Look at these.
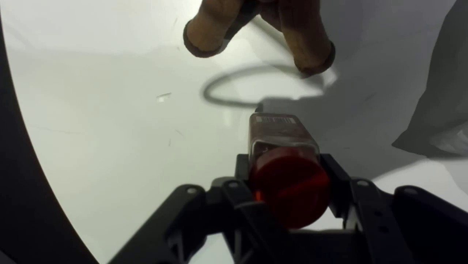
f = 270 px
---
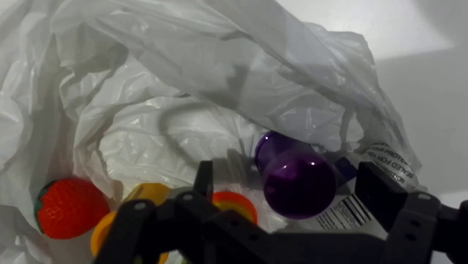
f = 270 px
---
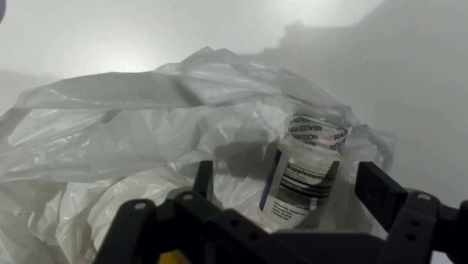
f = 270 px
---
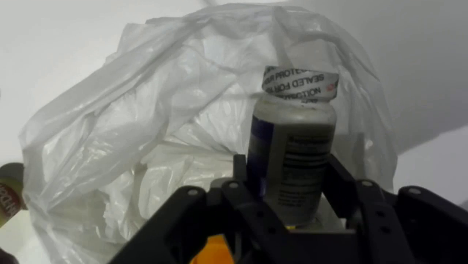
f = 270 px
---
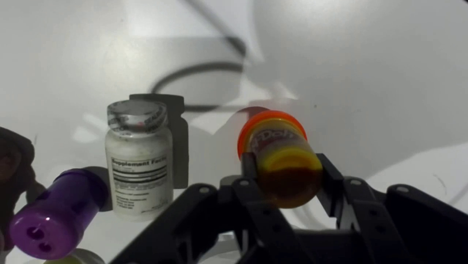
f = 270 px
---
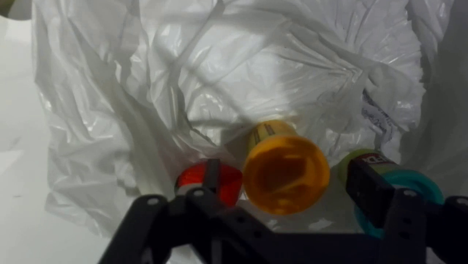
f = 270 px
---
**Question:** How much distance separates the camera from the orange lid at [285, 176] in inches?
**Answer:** About 6.2 inches

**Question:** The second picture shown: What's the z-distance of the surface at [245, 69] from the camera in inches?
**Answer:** About 6.4 inches

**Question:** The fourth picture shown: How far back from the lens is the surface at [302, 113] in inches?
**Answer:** About 5.1 inches

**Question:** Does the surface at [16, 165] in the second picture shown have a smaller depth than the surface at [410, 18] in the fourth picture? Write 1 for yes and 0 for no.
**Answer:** 1

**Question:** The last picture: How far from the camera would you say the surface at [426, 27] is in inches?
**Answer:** About 6.8 inches

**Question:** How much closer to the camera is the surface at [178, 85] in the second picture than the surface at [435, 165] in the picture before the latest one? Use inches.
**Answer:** 3.5 inches

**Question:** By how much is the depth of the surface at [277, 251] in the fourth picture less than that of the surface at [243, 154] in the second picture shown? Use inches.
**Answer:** 5.3 inches

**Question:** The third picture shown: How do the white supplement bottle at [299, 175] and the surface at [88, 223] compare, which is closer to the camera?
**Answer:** The white supplement bottle at [299, 175]

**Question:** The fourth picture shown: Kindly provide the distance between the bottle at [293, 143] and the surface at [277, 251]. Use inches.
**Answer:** About 2.5 inches

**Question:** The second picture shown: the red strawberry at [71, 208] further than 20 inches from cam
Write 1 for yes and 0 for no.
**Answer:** 0

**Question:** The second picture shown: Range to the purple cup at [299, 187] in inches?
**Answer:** About 6.4 inches

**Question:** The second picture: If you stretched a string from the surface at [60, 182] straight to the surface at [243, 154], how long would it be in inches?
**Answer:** About 5.3 inches

